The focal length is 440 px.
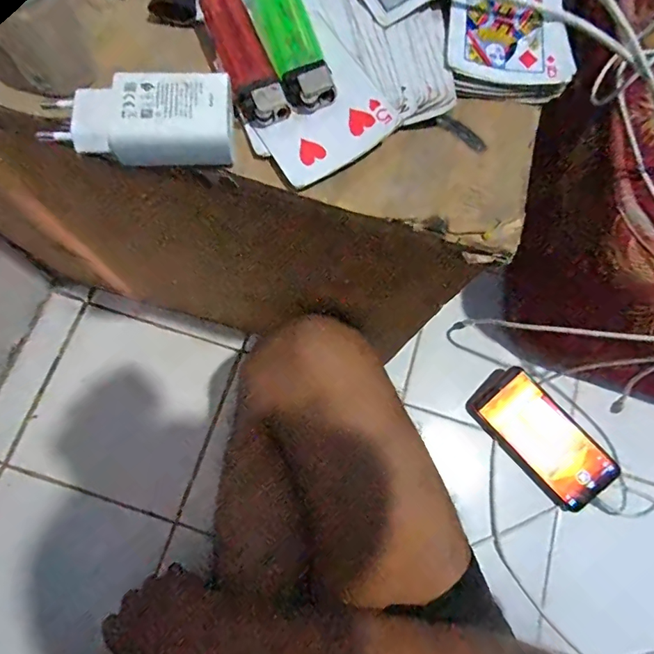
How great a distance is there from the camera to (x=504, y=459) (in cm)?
52.1

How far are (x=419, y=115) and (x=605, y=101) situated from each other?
0.310 m

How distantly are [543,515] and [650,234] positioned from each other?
1.067 ft

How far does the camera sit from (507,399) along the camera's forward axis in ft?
1.690

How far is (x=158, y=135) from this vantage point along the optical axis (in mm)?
197

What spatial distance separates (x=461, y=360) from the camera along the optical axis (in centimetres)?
55.3

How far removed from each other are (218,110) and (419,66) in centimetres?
10.6

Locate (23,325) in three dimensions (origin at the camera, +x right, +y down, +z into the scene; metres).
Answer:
(-0.361, -0.002, 0.525)

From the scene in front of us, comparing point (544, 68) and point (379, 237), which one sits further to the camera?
point (379, 237)

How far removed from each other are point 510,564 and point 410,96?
491 mm

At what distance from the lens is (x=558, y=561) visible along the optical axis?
1.618 feet

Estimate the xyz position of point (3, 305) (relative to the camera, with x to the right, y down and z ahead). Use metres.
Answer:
(-0.371, -0.025, 0.507)

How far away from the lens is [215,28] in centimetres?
22.1

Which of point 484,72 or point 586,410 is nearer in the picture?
point 484,72

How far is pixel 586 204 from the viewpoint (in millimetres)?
380

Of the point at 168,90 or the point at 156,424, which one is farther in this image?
the point at 156,424

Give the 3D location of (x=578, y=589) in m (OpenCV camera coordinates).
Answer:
(0.276, 0.288, 0.484)

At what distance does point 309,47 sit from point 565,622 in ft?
1.909

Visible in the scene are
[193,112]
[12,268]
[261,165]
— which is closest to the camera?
[193,112]

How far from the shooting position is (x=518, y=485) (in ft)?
1.687

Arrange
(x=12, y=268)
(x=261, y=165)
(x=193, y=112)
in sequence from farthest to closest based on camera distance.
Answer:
(x=12, y=268), (x=261, y=165), (x=193, y=112)

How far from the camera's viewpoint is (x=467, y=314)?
1.826 ft

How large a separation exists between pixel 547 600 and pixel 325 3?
0.579 m
